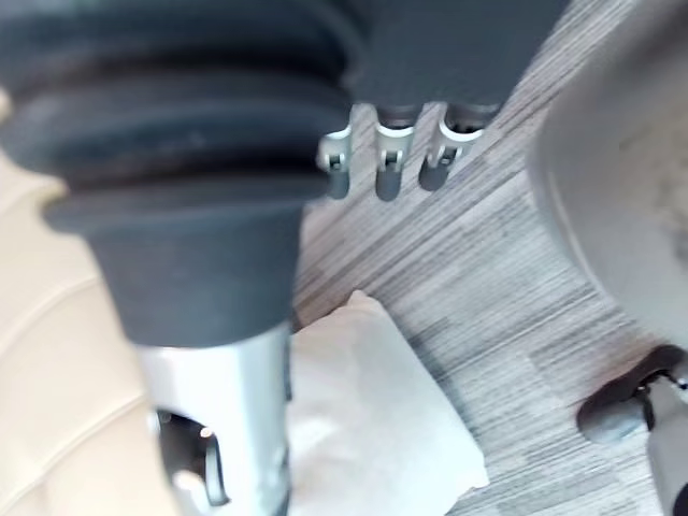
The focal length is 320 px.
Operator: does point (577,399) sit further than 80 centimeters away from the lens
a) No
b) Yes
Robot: a)
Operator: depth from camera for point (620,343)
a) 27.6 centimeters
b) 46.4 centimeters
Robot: b)
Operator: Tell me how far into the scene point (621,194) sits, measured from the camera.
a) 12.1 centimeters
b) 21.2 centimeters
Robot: a)
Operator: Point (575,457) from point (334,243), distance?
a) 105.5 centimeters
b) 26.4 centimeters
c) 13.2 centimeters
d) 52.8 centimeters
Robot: d)
